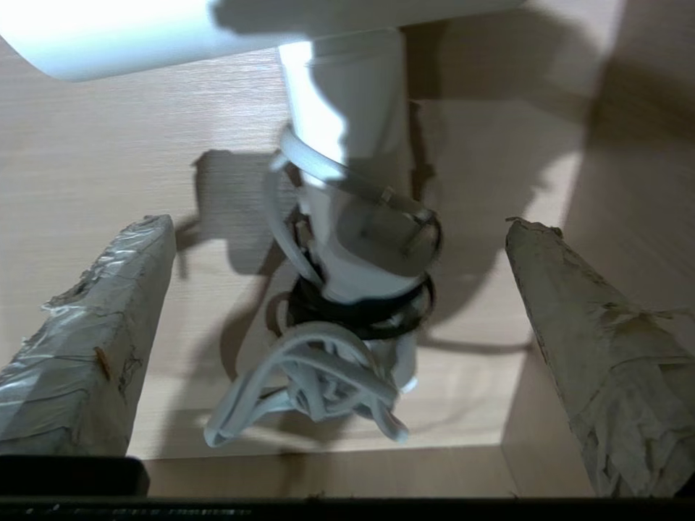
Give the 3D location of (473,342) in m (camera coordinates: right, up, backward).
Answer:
(0.062, -0.040, -0.236)

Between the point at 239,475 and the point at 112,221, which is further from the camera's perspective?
the point at 239,475

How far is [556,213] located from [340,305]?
4.21 inches

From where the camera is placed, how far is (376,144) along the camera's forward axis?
136mm

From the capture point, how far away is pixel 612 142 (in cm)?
17.8

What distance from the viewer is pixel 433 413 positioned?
262 millimetres

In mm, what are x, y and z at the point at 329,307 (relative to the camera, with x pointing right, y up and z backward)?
(-7, -16, -160)

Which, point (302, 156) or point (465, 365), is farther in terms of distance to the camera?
point (465, 365)

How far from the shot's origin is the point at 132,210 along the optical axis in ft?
0.583

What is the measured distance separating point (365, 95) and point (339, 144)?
0.015 metres

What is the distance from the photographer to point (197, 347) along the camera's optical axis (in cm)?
21.7

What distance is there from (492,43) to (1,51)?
0.548 feet

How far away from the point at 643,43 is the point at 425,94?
0.070 meters

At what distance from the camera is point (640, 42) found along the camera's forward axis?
0.161 meters

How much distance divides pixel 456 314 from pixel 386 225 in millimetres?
98

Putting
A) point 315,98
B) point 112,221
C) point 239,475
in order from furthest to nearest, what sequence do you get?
1. point 239,475
2. point 112,221
3. point 315,98

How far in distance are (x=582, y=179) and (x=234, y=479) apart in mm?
228

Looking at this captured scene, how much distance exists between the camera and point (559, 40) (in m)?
0.168

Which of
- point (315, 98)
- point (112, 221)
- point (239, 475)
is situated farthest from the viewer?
point (239, 475)

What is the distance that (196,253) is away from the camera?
19.1 cm

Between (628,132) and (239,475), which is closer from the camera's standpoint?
(628,132)

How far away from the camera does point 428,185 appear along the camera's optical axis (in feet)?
0.627

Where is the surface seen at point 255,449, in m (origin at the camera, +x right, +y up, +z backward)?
(-0.053, -0.107, -0.261)
